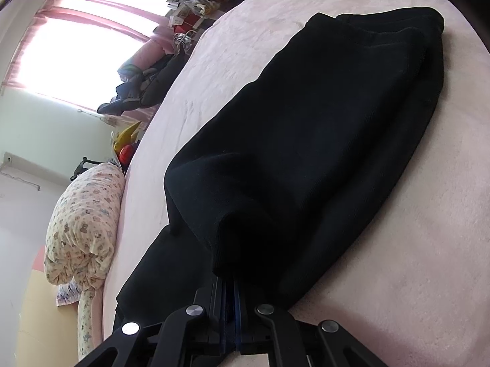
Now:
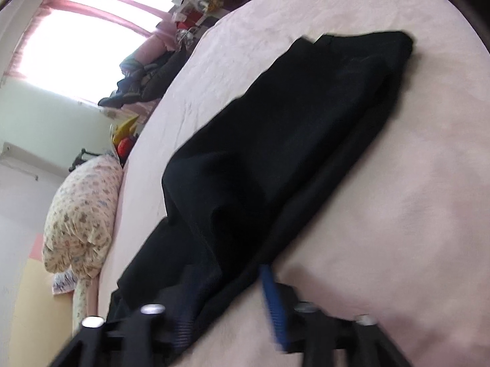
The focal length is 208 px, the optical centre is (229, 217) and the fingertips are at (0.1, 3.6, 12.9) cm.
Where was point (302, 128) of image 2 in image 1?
[329, 112]
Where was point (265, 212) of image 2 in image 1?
[291, 220]
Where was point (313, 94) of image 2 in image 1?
[337, 73]
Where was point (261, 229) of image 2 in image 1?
[287, 242]
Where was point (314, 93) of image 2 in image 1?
[338, 72]
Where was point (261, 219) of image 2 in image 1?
[285, 228]
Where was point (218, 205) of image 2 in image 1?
[227, 212]
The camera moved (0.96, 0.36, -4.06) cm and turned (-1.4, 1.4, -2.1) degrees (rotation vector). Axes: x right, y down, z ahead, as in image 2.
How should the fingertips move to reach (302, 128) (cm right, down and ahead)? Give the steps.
Match in image 1: (329, 112)
Lens distortion: too large to triangulate
Depth ≈ 14.0 cm
Right of the camera ≈ 5.6 cm
Down from the camera ≈ -6.8 cm
Offset = (right, down, depth) - fingertips = (5.6, -6.8, 14.0) - (0.1, 3.6, 12.9) = (5.5, -10.4, 1.1) cm
Between the fingers? no
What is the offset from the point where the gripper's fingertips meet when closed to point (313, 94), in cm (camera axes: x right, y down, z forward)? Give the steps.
Match in image 1: (337, 73)
Lens distortion: too large to triangulate
Depth ≈ 13.6 cm
Right of the camera ≈ 6.8 cm
Down from the camera ≈ -10.0 cm
Offset = (right, down, depth) - fingertips = (6.8, -10.0, 13.6) - (0.1, 3.6, 12.9) = (6.7, -13.6, 0.7) cm
Between the fingers? no
